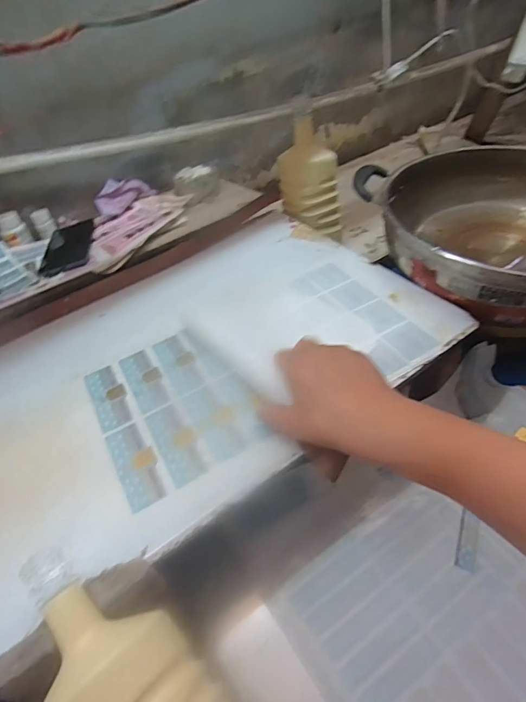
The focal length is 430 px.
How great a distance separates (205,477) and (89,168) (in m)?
0.65

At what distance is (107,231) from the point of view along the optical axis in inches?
28.93

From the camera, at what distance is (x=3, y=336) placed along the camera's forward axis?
1.886ft

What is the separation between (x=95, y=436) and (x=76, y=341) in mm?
161

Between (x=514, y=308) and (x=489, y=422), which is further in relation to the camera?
(x=489, y=422)

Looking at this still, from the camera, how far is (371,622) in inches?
16.43

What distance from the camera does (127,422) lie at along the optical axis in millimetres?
460

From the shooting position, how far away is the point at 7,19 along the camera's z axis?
0.57 metres

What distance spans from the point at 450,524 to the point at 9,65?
852mm

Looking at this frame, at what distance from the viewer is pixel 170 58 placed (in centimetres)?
74.9

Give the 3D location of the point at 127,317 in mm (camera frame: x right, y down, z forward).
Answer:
(-181, -45, 578)

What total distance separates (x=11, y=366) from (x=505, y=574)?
1.962 feet

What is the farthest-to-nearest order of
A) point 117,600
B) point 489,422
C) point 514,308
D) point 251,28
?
point 251,28
point 489,422
point 514,308
point 117,600

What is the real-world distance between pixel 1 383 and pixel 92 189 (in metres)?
0.45

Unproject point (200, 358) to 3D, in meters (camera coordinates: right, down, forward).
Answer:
(-0.074, 0.009, 0.513)

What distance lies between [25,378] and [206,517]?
0.30 metres

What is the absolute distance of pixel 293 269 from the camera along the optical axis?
2.002 ft

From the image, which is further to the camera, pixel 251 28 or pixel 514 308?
pixel 251 28

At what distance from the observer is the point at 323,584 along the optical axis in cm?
44.5

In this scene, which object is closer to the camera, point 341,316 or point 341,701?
point 341,701

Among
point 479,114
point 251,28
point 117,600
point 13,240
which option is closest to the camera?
point 117,600

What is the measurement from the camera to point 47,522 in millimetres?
388

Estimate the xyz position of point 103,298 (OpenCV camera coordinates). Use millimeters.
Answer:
(-227, -75, 615)
